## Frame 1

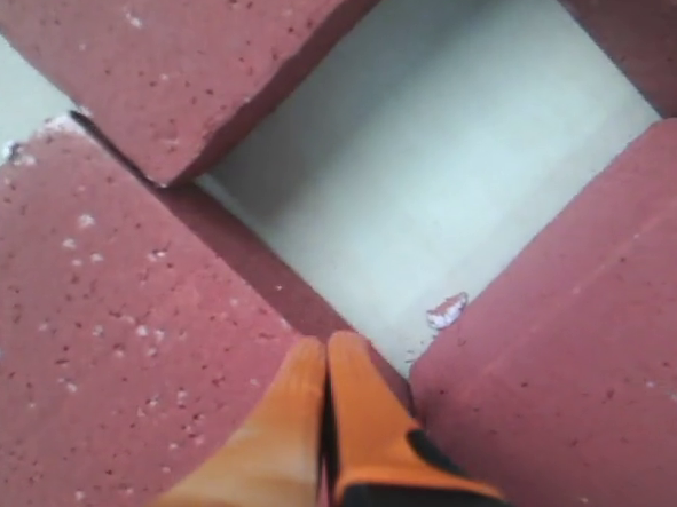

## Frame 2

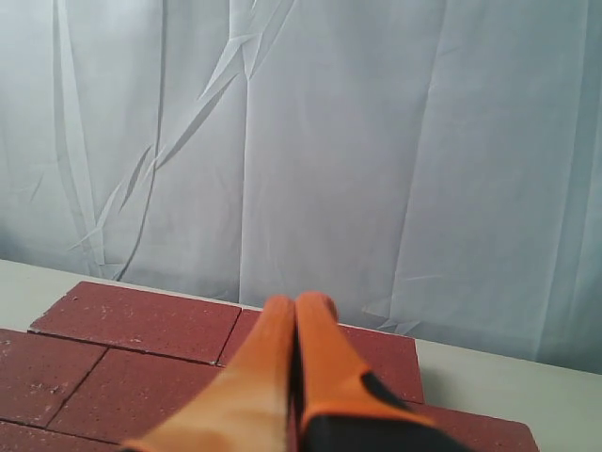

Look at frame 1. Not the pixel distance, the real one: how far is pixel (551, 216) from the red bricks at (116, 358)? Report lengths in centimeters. approximately 14.2 centimeters
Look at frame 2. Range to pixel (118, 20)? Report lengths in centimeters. approximately 65.1 centimeters
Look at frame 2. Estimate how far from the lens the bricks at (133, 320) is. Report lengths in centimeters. approximately 59.7 centimeters
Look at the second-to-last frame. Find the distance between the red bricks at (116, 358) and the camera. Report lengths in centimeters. approximately 14.9 centimeters
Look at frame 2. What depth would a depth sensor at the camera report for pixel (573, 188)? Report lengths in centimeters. approximately 59.4 centimeters
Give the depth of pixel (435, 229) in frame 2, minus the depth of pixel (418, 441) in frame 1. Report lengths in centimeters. 57.3 centimeters
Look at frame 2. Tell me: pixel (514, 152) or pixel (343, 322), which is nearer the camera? pixel (514, 152)
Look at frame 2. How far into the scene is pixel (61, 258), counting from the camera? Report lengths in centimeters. approximately 82.1 centimeters
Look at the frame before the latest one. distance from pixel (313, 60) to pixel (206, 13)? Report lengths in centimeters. approximately 4.0 centimeters
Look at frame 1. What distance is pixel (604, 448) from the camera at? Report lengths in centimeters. approximately 15.4 centimeters
